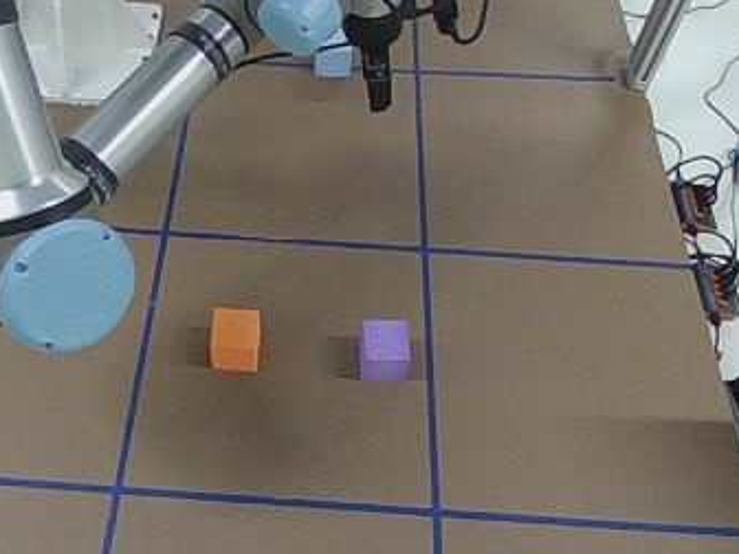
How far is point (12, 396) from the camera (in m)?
1.090
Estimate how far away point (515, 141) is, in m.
1.362
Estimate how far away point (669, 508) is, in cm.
100.4
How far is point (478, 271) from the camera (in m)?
1.213
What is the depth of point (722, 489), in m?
1.019
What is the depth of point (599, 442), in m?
1.057
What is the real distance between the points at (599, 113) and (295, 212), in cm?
57.0
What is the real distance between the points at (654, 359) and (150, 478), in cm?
70.1
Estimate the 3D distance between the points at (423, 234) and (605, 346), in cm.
30.7
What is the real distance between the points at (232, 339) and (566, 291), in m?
0.501
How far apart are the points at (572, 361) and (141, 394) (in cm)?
59.3
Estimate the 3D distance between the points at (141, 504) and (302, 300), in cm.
36.3
